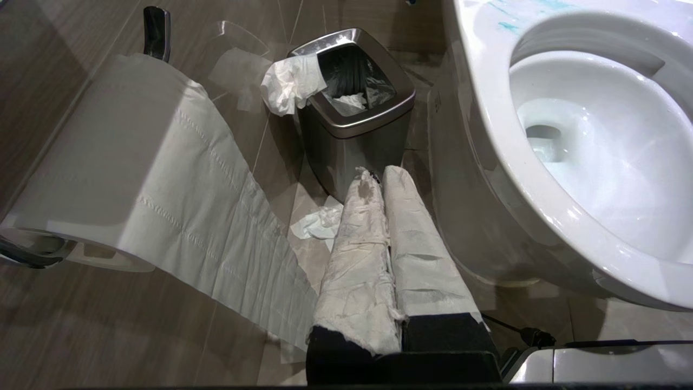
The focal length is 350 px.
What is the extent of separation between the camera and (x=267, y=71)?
22.45 inches

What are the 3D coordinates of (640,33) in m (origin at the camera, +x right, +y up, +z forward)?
(0.426, 0.241, 0.505)

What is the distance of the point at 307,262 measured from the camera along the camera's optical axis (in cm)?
76.1

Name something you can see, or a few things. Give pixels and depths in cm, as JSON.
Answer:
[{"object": "toilet roll", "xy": [108, 179], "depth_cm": 15.0}]

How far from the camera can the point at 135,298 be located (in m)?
0.29

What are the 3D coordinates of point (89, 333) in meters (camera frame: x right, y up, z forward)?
(-0.184, -0.096, 0.248)

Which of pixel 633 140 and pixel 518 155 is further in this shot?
pixel 633 140

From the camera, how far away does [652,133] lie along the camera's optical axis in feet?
1.72

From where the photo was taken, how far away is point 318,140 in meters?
0.64

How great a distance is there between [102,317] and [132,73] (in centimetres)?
18.8

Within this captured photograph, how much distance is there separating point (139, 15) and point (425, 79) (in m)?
0.88

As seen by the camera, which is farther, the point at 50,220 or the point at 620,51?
the point at 620,51

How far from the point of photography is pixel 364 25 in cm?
101.2

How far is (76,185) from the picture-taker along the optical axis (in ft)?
0.47

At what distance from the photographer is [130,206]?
15.1cm

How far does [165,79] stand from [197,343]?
0.34m

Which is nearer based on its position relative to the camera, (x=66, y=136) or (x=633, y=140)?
(x=66, y=136)

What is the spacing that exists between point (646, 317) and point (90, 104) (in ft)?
2.99
